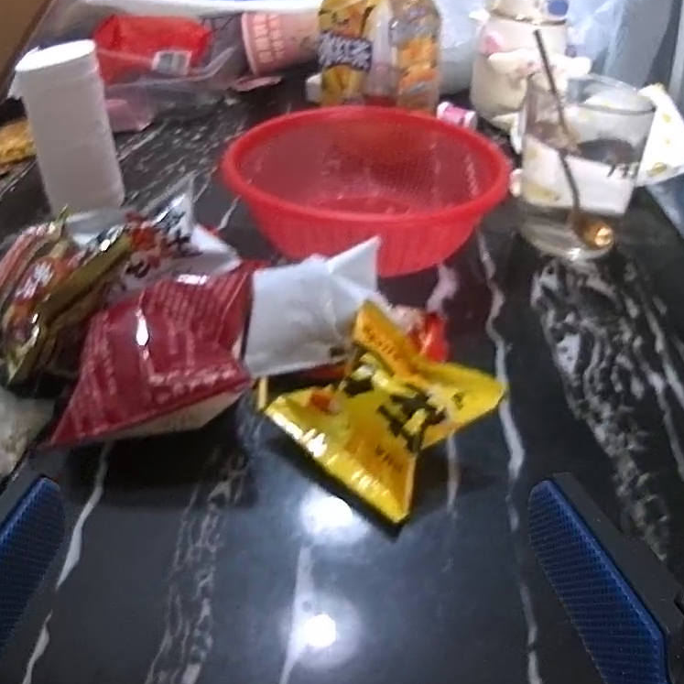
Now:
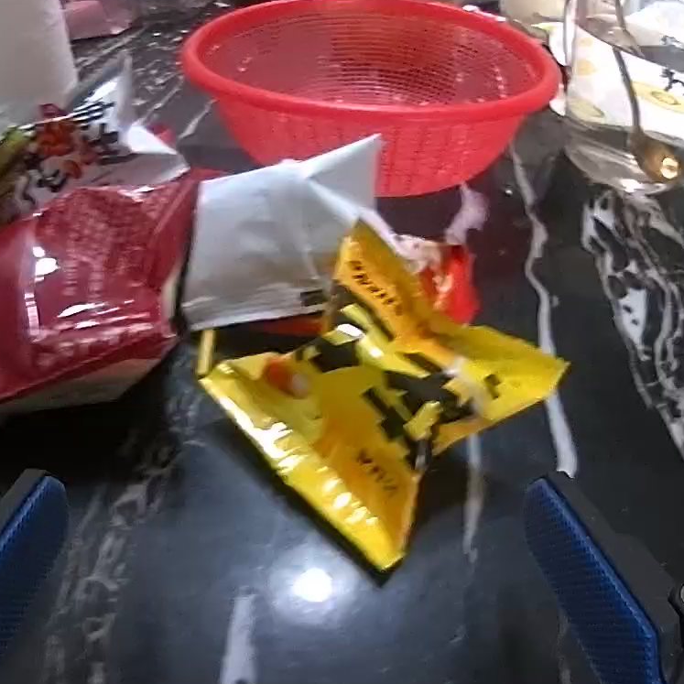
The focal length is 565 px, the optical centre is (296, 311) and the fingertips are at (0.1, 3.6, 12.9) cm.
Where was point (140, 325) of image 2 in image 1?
[228, 371]
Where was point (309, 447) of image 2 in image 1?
[343, 447]
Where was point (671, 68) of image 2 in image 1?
[601, 159]
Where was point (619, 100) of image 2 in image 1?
[562, 185]
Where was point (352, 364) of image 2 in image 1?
[369, 390]
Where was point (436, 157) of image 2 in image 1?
[419, 247]
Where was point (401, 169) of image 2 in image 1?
[394, 257]
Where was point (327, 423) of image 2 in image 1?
[354, 430]
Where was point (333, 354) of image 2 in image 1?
[356, 385]
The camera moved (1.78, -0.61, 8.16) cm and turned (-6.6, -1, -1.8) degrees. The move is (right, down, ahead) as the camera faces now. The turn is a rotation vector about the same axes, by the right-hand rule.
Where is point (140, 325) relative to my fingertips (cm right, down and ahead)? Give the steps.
Match in image 1: (228, 371)
Lens distortion: small
With the camera's turn undone = (228, 371) rotated by (6.6, 1, 1.8) degrees = (238, 304)
Shift in x = 238 - 140 = 98 px
Pixels from centre = 238 - 296 = -58 px
Depth = (focal length × move right - pixels from centre × move ahead) / shift = (565 × 1.78 - (-58) × 8.16) / 98 = (1005.7 - (-473.28)) / 98 = 1478.98 / 98 = 15.1 cm
Right of the camera = (x - centre x) × depth / focal length = (140 - 296) × 15.1 / 565 = -4.2 cm
Down from the camera = (y - centre y) × depth / focal length = (325 - 311) × 15.1 / 565 = 0.4 cm
From the fingertips = (right, down, depth) - fingertips = (-4.2, 0.4, 15.1) - (0.1, 3.6, 12.9) = (-4.3, -3.2, 2.2) cm
Between the fingers? no
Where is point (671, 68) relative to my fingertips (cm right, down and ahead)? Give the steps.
Match in image 1: (601, 159)
Lens distortion: too large to triangulate
Estimated depth ≈ 19.5 cm
Right of the camera ≈ 16.9 cm
Down from the camera ≈ -10.9 cm
From the fingertips = (right, down, depth) - fingertips = (16.9, -10.9, 19.5) - (0.1, 3.6, 12.9) = (16.8, -14.5, 6.6) cm
Between the fingers? no
